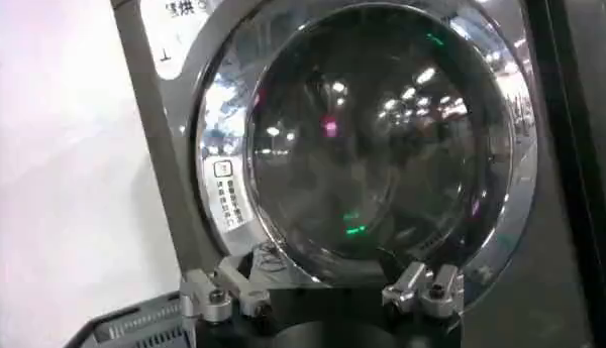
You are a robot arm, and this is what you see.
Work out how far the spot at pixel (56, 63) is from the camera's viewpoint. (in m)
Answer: about 1.24 meters
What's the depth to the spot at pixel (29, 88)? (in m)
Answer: about 1.23 meters
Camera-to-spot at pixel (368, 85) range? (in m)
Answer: about 0.52 meters
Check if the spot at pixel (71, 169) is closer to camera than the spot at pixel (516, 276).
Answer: nope
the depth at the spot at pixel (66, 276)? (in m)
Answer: about 1.23 meters
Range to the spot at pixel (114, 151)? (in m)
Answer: about 1.27 meters
